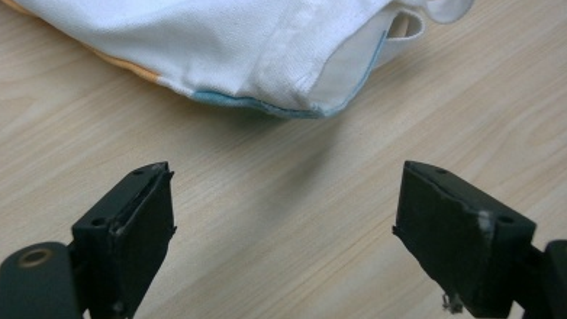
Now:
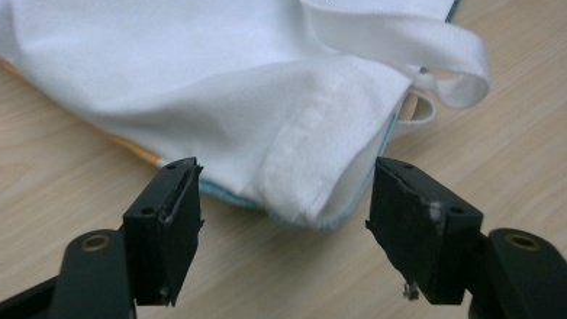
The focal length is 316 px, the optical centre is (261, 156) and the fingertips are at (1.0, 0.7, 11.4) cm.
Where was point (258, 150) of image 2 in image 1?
[253, 57]
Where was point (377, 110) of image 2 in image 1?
[365, 7]
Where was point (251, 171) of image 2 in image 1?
[247, 74]
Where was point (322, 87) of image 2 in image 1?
out of view
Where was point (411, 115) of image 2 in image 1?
[402, 35]
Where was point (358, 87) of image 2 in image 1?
out of view
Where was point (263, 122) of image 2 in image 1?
[257, 29]
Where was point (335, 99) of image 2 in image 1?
out of view
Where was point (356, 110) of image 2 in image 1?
[344, 5]
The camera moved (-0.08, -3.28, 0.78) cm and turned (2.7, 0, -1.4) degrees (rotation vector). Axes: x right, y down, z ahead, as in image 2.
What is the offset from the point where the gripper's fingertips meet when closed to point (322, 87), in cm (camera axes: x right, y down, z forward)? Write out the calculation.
Match in image 1: out of view, so can't triangulate
Estimated depth ≈ 13.1 cm
Right of the camera = (x − centre x) × depth ÷ focal length = (322 − 261) × 13.1 ÷ 316 = 2.5 cm
Down from the camera = (y − centre y) × depth ÷ focal length = (87 − 156) × 13.1 ÷ 316 = -2.9 cm
Offset = (right, down, depth) − fingertips = (2.5, -2.9, 13.1) − (1.0, 0.7, 11.4) = (1.5, -3.6, 1.7) cm
Between the fingers? no
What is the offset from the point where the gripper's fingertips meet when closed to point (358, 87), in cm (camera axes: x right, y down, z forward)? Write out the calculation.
Match in image 1: out of view, so can't triangulate
Estimated depth ≈ 13.1 cm
Right of the camera = (x − centre x) × depth ÷ focal length = (358 − 261) × 13.1 ÷ 316 = 4.0 cm
Down from the camera = (y − centre y) × depth ÷ focal length = (87 − 156) × 13.1 ÷ 316 = -2.9 cm
Offset = (right, down, depth) − fingertips = (4.0, -2.9, 13.1) − (1.0, 0.7, 11.4) = (3.0, -3.6, 1.7) cm
Between the fingers? no
